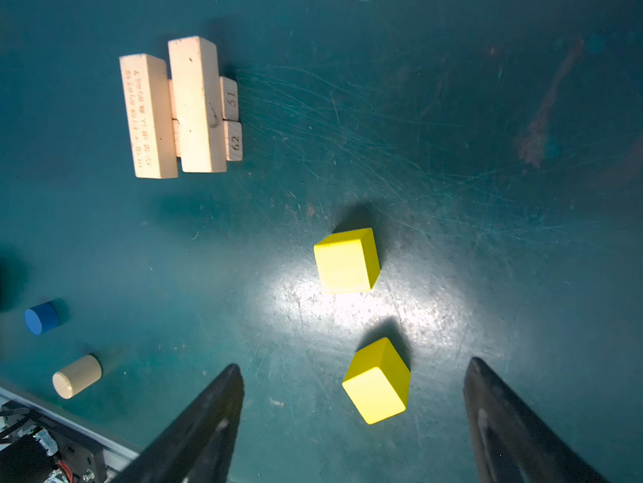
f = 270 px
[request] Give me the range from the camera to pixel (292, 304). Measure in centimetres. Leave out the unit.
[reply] 21.8
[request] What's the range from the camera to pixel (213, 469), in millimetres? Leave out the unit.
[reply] 88
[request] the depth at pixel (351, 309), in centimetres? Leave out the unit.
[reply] 19.8
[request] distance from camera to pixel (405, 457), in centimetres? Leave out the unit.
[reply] 21.1
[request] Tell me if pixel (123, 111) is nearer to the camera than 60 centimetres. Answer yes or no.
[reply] Yes
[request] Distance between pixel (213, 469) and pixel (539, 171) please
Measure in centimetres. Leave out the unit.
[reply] 18.2
